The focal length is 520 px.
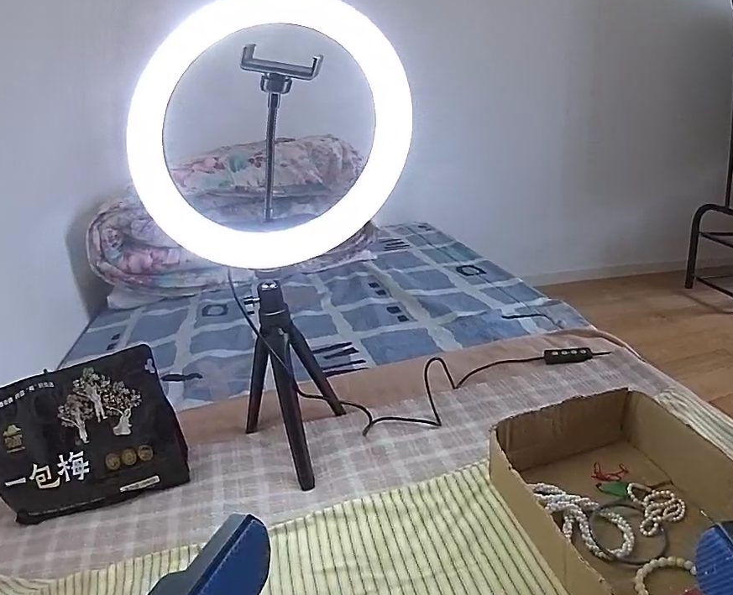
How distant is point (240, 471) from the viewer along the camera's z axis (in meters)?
0.523

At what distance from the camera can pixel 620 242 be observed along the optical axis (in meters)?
1.988

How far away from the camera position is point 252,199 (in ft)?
3.856

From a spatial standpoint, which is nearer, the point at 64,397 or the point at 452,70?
the point at 64,397

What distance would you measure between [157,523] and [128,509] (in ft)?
0.173

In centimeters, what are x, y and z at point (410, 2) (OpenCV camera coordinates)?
(9.3, -99.6, 154.1)

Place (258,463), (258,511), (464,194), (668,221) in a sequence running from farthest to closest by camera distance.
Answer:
(668,221) → (464,194) → (258,463) → (258,511)

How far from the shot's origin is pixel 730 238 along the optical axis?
1700 mm

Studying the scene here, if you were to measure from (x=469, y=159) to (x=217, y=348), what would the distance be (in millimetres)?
1227

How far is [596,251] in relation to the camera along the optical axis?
6.491ft

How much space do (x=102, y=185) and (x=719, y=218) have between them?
2298mm

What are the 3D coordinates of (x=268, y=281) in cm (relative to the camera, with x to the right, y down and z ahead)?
(-9.8, -1.7, 51.2)

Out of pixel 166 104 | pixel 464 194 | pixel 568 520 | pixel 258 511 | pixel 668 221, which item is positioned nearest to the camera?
pixel 568 520

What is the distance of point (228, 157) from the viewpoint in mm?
1183

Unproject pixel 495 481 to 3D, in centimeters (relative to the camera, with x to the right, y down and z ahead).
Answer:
(11.5, 16.7, 43.8)

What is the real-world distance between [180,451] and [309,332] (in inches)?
17.14

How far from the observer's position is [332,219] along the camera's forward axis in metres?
0.483

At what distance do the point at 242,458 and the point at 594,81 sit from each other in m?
1.846

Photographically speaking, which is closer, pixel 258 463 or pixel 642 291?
pixel 258 463

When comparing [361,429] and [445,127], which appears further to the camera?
[445,127]

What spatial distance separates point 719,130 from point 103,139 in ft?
7.989

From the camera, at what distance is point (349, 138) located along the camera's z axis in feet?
5.468

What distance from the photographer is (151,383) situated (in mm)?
498
